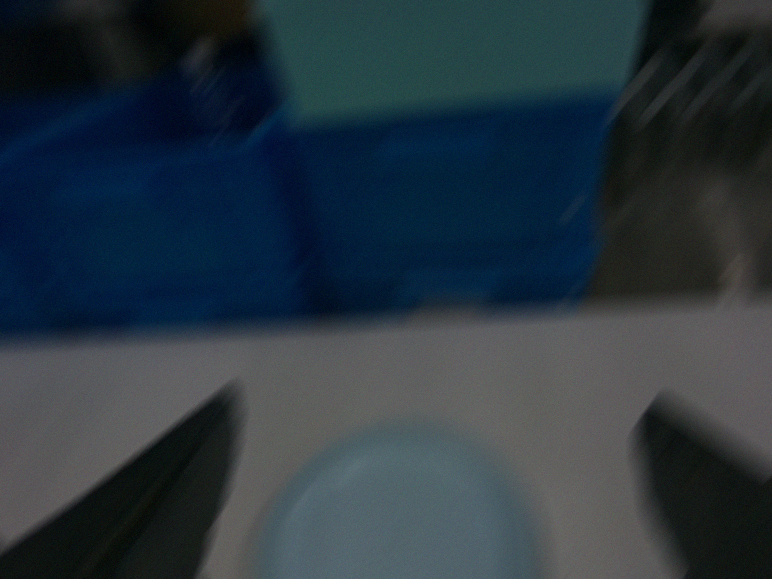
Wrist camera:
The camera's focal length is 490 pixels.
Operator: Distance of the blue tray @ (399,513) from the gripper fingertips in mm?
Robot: roughly 275 mm
